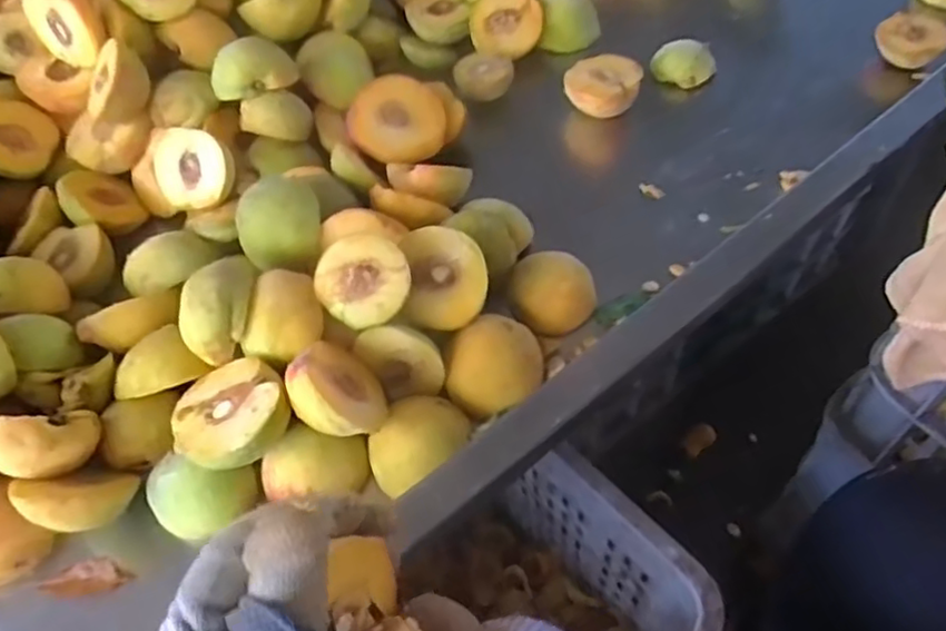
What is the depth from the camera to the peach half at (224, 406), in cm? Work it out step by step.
Opposite edges: (172, 414), (291, 413)
Physical span across the view ~ 6.8 cm
Span in pixels = sqrt((291 - 172)**2 + (414 - 413)**2) = 119 px
Focal length ~ 720 px
Depth = focal length * physical span / span in pixels = 720 * 6.8 / 119 = 41.1 cm
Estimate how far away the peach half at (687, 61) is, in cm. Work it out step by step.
Opposite edges: (649, 64), (716, 64)
Physical span across the view ~ 5.6 cm
Span in pixels = 716 - 649 = 67 px
Depth = focal length * physical span / span in pixels = 720 * 5.6 / 67 = 60.2 cm
